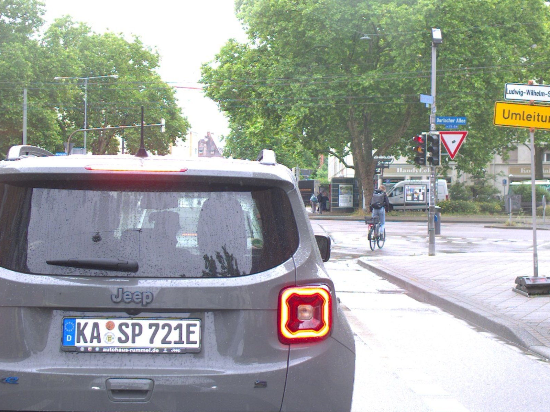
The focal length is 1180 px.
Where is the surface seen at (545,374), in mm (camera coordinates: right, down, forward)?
(2367, 1472, 10349)

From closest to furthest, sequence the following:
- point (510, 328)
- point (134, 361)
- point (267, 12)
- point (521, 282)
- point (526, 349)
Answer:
point (134, 361), point (526, 349), point (510, 328), point (521, 282), point (267, 12)

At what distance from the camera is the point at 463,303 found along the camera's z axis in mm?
15881

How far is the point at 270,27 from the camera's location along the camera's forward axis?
236 ft

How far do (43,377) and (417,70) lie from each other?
7101cm

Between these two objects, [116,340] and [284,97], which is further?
[284,97]

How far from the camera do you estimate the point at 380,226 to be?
3275cm

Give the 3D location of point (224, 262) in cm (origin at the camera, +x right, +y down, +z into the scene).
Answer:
(-19, 22, 449)

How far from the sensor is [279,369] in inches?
174

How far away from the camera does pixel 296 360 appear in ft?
14.8

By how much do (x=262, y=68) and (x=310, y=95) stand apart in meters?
6.29

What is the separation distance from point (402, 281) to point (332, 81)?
5168 centimetres

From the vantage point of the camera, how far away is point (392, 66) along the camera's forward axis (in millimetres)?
74384

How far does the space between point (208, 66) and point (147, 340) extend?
2872 inches

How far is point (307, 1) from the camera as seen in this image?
237ft

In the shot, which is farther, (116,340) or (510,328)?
(510,328)

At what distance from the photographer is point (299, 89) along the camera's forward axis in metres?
71.6

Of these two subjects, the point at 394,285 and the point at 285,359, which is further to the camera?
the point at 394,285

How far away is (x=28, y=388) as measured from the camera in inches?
171

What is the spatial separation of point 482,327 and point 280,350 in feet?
34.5

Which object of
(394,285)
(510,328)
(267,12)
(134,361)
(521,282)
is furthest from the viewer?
(267,12)

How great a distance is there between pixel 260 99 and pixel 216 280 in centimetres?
7021

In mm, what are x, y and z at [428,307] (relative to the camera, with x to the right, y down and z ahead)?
(2139, 1410, 16473)
